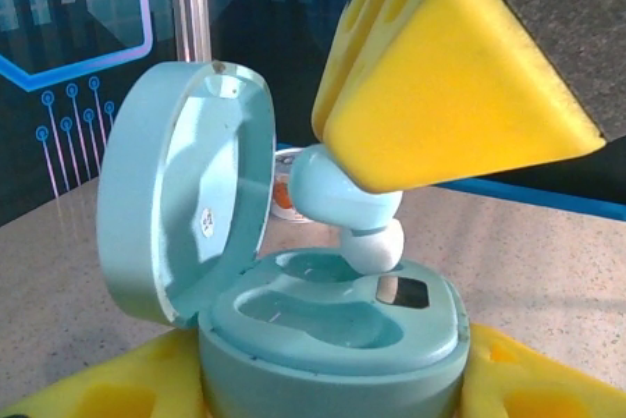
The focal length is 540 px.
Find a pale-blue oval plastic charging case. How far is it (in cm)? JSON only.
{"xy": [333, 381], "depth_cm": 6.1}
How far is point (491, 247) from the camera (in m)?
0.583
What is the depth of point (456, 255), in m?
0.569
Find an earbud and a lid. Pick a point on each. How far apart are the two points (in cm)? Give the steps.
Earbud: at (323, 192), depth ≈ 9.5 cm
Lid: at (188, 160), depth ≈ 8.6 cm
Difference in the image plane ≈ 2.2 cm
Depth difference = 9.5 - 8.6 = 0.9 cm
Straight-line distance = √(difference in the image plane² + depth difference²) = √(2.2² + 0.9²) = 2.4 cm
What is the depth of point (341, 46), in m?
0.109
